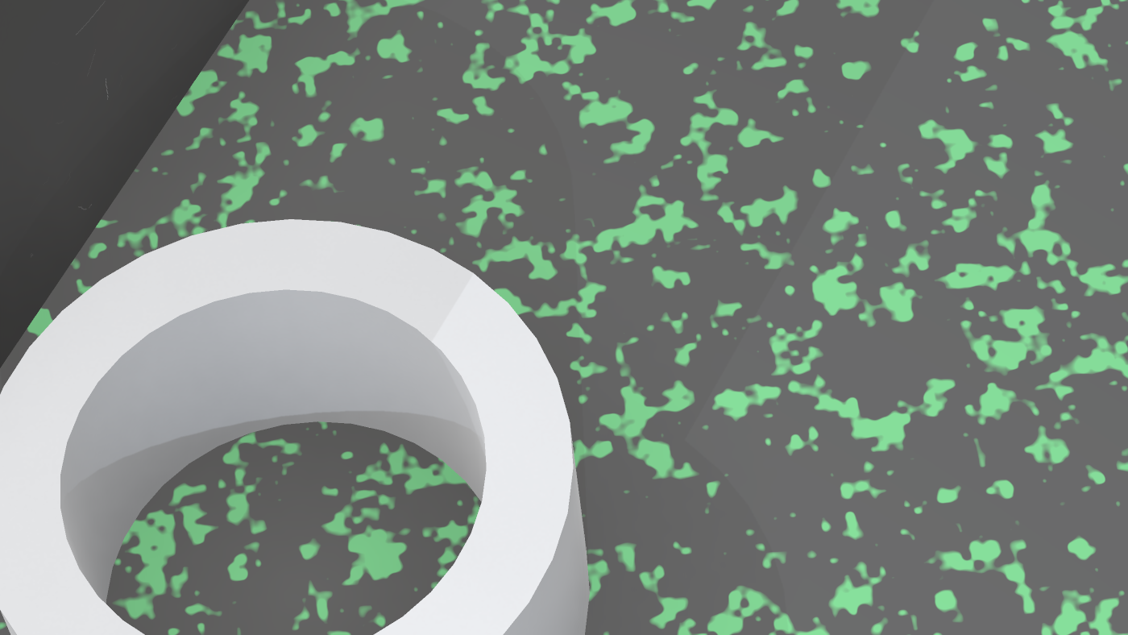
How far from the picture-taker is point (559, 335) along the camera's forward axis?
72.6 centimetres

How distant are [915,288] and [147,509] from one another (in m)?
0.155

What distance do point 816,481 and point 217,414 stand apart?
11.5 centimetres

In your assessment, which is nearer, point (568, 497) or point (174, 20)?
point (568, 497)

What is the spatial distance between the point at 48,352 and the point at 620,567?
0.375 ft

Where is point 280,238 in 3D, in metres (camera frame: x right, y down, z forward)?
(-0.052, -0.015, 0.685)

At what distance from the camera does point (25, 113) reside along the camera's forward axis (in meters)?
0.700

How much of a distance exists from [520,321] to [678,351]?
59mm

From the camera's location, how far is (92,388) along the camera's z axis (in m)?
0.670

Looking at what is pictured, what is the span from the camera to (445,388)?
2.239 feet

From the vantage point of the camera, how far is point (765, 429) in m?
0.712

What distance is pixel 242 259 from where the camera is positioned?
683mm

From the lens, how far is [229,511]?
2.331ft

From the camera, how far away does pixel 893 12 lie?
762mm

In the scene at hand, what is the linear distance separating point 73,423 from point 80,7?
0.086 meters

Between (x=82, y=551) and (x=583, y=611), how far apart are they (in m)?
0.093

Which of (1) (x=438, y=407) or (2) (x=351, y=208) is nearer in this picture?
(1) (x=438, y=407)

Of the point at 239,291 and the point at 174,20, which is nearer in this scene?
the point at 239,291

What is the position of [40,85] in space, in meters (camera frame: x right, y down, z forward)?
(-0.099, -0.044, 0.701)

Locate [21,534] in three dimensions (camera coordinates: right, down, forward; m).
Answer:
(-0.096, 0.038, 0.655)

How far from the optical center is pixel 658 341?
2.375ft
